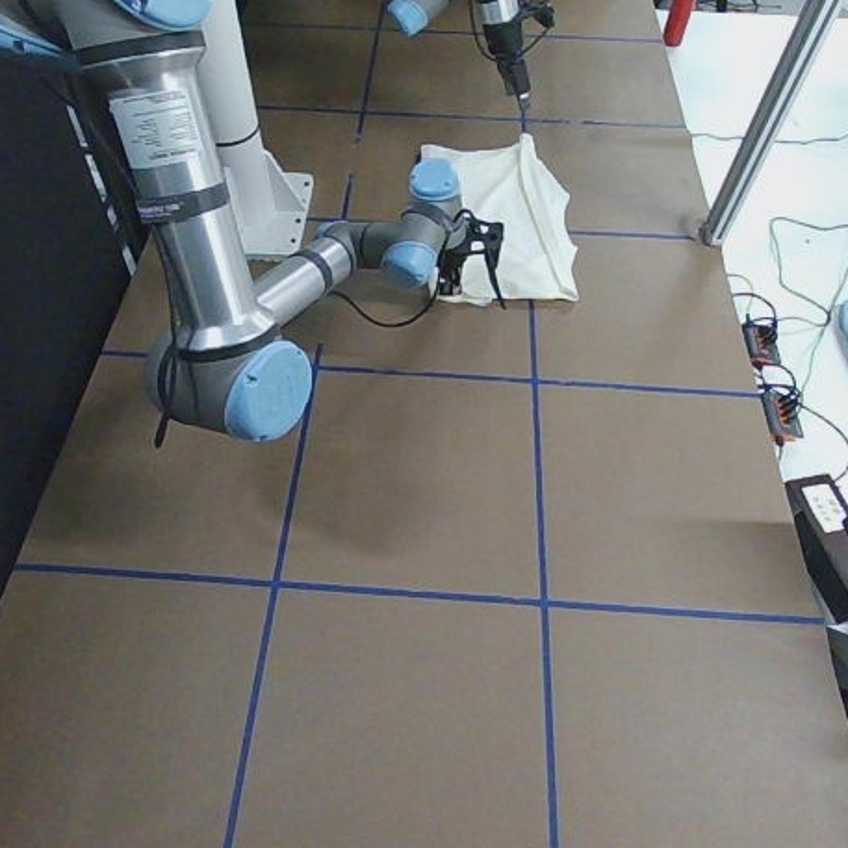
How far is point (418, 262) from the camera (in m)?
1.013
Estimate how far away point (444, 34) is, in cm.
192.2
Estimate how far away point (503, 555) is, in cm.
104.7
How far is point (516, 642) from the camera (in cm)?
97.1
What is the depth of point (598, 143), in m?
1.637
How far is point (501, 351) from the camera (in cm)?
127.1
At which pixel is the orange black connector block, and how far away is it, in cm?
(761, 340), 137.5 cm
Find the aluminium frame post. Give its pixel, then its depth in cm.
(756, 164), 126.0 cm
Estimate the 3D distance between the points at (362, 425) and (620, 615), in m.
0.503
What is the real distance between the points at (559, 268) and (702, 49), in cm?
121.0
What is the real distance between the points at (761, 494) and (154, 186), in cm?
99.8
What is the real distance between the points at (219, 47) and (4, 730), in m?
1.063
